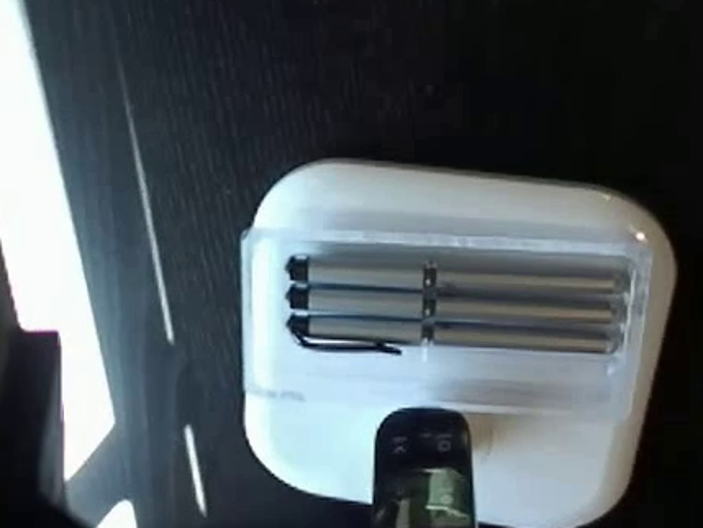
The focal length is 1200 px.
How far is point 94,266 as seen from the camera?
56.6 centimetres

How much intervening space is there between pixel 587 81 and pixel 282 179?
0.131 metres

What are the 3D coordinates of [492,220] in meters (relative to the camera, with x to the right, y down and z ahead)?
(0.057, -0.018, 0.517)

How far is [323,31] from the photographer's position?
0.499m

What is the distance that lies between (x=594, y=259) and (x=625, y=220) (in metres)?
0.020

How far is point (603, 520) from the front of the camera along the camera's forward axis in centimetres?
58.9

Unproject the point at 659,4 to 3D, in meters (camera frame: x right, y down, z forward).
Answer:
(0.115, -0.099, 0.478)

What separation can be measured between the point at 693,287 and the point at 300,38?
0.195 m

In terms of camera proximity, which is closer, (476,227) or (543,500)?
(476,227)

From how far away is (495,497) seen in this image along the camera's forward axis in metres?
0.571

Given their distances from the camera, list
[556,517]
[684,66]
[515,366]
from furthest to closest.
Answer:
[556,517], [515,366], [684,66]

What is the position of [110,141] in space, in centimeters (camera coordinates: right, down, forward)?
(-10.9, -5.6, 53.6)

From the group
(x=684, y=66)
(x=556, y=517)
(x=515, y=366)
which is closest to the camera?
(x=684, y=66)

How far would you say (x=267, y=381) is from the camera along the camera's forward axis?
0.552 metres

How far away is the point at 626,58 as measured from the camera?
489 millimetres

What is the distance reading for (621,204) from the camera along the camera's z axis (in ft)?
1.684

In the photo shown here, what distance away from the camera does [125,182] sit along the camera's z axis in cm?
54.4

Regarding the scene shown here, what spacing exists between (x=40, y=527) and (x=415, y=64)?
1.350 feet

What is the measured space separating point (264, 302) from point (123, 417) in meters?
0.121

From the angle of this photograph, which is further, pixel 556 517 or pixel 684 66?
pixel 556 517

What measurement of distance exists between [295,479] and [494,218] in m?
0.165

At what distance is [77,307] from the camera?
0.578 meters
